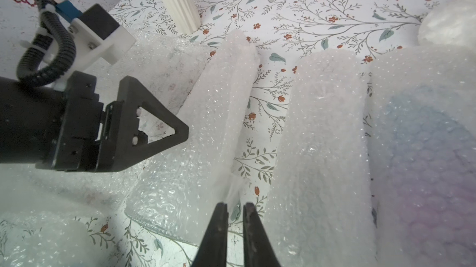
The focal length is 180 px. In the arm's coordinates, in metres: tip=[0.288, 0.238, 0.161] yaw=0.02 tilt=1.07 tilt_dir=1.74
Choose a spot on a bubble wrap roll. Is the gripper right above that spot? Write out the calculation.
Bubble wrap roll: at (434, 140)
Where the gripper would land: (268, 229)
Offset right in the picture ≈ 0.156 m
Offset up in the picture ≈ 0.058 m
Picture right, in the arm's axes = (cos(yaw), sin(yaw)) = (cos(0.02), sin(0.02)) = (1.000, 0.020)
Picture up, in the arm's axes = (-sin(yaw), cos(yaw)) = (-0.020, 1.000)
Move = offset right * picture right + offset up * picture up = 0.156 * (1.000, 0.020) + 0.058 * (-0.020, 1.000) = (0.155, 0.061) m
New position = tip + move = (0.288, 0.238) + (0.155, 0.061) = (0.443, 0.299) m
Length of the move = sqrt(0.155^2 + 0.061^2) = 0.167 m
Lined up (within 0.02 m)? 0.167 >= 0.02, so no
